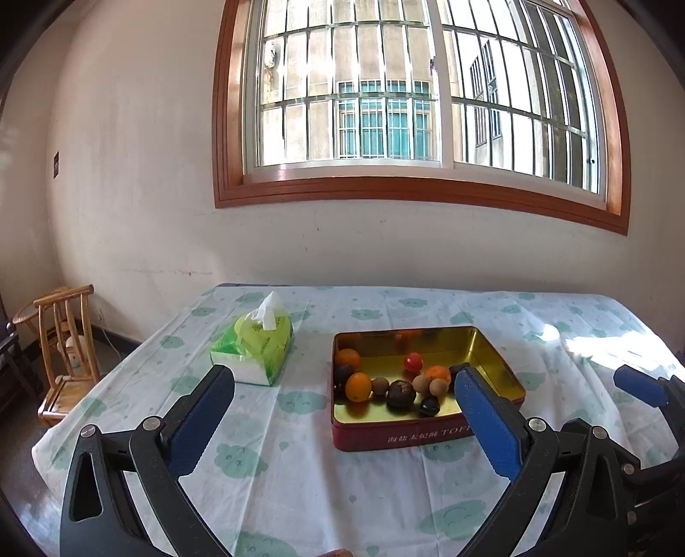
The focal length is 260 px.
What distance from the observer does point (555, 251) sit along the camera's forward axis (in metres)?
0.647

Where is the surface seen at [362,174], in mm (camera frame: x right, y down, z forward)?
(55, -352, 747)

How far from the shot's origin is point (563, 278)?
669 mm

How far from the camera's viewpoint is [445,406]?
30.6cm

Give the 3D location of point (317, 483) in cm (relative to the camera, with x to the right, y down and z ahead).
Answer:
(-2.8, 19.6, 21.5)

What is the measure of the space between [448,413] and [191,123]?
1.116 m

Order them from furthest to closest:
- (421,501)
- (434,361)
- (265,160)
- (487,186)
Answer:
1. (265,160)
2. (487,186)
3. (434,361)
4. (421,501)

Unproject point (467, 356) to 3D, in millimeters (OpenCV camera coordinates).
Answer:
(208, 111, 401)

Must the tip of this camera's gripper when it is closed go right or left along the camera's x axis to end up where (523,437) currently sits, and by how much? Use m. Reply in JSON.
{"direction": "right", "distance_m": 0.055}

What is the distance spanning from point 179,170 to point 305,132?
0.505m

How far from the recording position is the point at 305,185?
0.726 m

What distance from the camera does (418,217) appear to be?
27.99 inches

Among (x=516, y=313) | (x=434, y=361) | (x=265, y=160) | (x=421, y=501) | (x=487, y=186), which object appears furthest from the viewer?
(x=265, y=160)

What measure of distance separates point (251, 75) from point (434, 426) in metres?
1.158

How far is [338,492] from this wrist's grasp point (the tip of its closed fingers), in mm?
180

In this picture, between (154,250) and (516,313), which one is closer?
(516,313)

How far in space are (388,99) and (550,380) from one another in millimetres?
965

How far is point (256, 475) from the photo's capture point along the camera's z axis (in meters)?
0.217

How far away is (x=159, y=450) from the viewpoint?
2.06 inches

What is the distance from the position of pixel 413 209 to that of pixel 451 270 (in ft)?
0.708

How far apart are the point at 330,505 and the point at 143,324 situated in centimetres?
145.5

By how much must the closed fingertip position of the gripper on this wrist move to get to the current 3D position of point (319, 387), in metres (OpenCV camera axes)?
(-0.034, 0.101, 0.222)

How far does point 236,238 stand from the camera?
0.841 metres

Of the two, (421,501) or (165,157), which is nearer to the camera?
(421,501)

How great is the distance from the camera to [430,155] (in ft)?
2.639

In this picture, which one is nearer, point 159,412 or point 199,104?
point 159,412

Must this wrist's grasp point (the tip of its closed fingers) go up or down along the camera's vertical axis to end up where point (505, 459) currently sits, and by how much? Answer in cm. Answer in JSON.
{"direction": "down", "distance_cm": 2.0}
